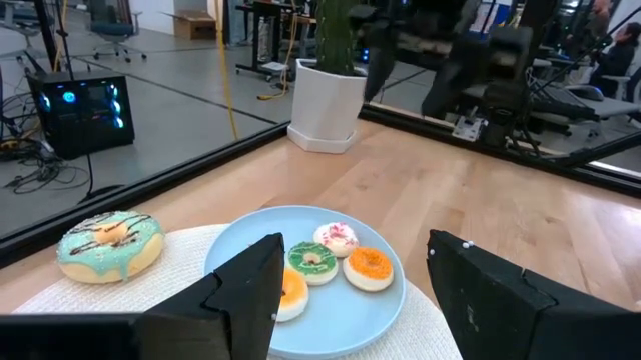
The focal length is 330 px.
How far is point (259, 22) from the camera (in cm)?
434.6
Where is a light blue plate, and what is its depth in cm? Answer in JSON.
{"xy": [348, 316], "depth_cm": 28.5}
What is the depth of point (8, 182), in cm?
174.1
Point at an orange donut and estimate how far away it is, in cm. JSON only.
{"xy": [368, 269], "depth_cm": 30.9}
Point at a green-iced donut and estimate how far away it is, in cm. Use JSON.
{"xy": [312, 261], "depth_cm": 31.7}
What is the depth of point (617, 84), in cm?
292.7
